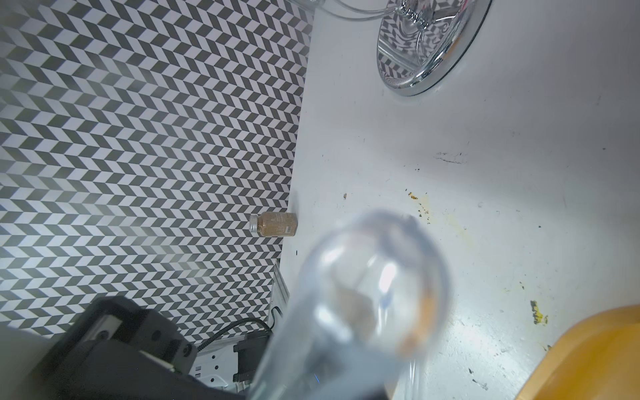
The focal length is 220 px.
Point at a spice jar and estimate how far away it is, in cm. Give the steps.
Pixel: (270, 224)
Edges: (273, 212), (273, 236)
Apparent size = 236 - 212 = 24 px
True size ≈ 5.9 cm
Distance from the camera = focal length * true size / apparent size = 220 * 5.9 / 24 = 54.1 cm
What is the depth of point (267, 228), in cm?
57.1
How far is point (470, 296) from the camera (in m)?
0.20
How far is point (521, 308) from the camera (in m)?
0.16
